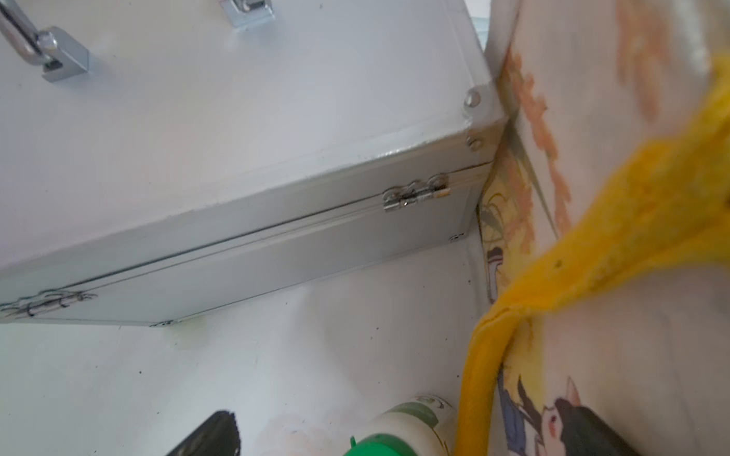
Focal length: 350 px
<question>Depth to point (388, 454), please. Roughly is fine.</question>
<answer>6in</answer>
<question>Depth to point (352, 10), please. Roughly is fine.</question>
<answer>6in</answer>
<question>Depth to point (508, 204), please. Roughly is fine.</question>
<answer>6in</answer>
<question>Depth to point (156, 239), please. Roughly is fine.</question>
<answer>6in</answer>
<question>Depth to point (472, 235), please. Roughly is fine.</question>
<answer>11in</answer>
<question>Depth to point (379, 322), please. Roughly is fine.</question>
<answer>10in</answer>
